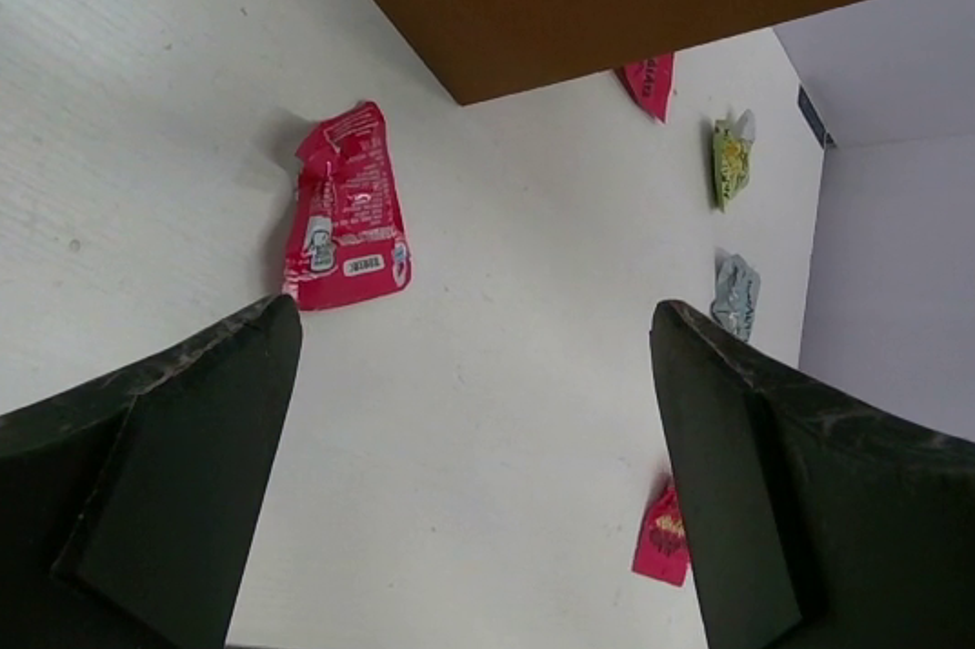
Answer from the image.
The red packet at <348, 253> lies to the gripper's left.
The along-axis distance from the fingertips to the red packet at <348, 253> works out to 13.5 cm.
